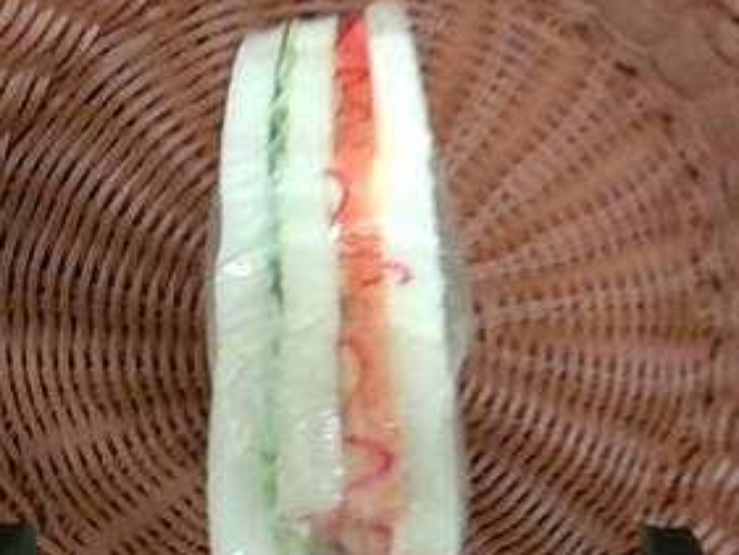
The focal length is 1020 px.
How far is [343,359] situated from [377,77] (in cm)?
6.9

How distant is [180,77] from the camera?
0.950 ft

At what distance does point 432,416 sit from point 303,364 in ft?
0.089

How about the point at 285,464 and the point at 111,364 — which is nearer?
the point at 285,464

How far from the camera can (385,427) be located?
0.198m

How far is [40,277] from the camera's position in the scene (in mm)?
300

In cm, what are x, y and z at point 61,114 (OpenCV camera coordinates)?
(-8.7, -4.7, 29.2)

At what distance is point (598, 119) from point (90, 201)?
0.486 feet

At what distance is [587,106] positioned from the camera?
289mm

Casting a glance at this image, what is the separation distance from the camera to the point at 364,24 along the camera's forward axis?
246mm

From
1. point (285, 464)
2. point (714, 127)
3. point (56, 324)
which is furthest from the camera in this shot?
point (56, 324)

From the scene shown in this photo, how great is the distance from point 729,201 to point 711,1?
0.062 metres

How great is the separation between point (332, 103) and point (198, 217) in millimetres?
84

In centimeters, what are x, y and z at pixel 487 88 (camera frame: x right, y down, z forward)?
(3.4, -5.4, 28.9)

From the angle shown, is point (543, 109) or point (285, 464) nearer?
point (285, 464)

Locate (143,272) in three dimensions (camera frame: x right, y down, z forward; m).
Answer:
(-0.065, -0.002, 0.299)

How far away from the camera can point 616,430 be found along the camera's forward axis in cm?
30.2

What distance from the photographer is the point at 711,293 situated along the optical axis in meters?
0.299

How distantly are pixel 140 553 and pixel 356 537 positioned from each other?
0.454 feet

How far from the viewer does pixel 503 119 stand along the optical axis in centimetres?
29.0

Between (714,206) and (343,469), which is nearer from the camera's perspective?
(343,469)

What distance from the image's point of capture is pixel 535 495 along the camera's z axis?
1.011ft

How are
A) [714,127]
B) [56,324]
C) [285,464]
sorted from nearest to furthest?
1. [285,464]
2. [714,127]
3. [56,324]
